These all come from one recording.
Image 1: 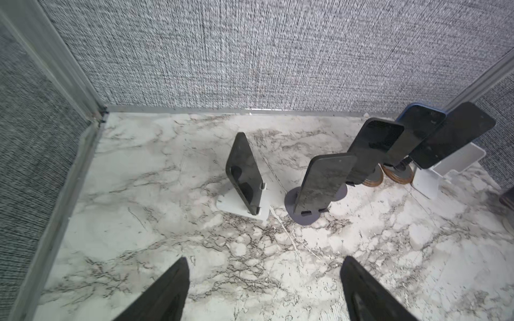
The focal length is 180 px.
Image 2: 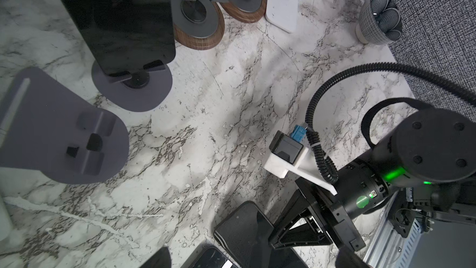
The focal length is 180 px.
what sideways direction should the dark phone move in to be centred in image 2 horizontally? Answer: right
